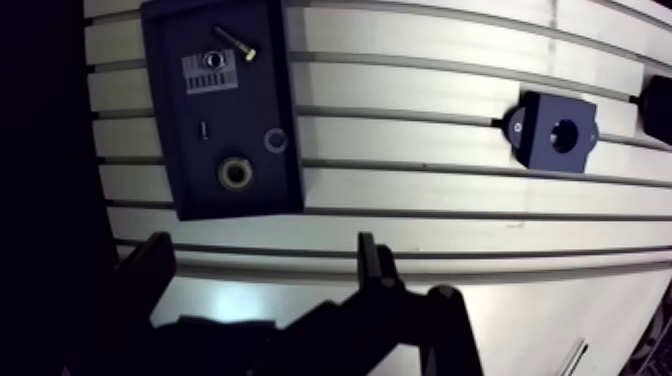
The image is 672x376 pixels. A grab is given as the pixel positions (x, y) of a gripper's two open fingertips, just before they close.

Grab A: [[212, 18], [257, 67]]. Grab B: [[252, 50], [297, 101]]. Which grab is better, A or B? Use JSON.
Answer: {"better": "A", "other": "blocked"}

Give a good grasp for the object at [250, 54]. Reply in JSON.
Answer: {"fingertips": [[239, 67], [241, 24]]}

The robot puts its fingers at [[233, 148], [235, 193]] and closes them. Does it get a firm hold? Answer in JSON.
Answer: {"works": true}

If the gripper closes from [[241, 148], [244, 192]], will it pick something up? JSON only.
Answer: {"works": true}

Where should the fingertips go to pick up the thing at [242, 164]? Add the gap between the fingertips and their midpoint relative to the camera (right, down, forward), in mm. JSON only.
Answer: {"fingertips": [[211, 170], [265, 172]], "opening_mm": 53, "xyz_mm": [-89, -25, 354]}

